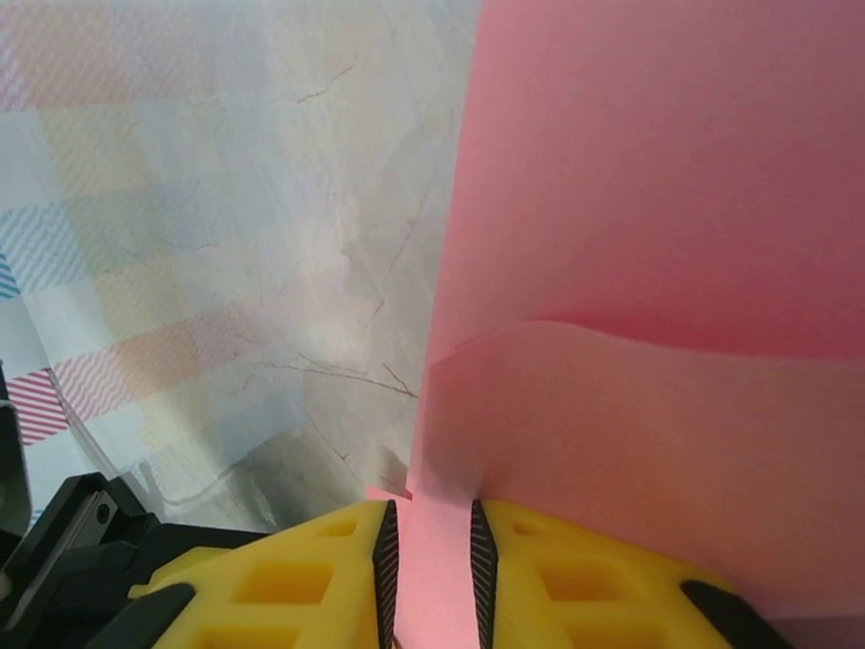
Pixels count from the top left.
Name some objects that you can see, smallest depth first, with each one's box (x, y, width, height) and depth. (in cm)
1. pink paper sheet: [399, 0, 466, 649]; 5.9 cm
2. translucent plastic sheet: [0, 0, 477, 527]; 12.9 cm

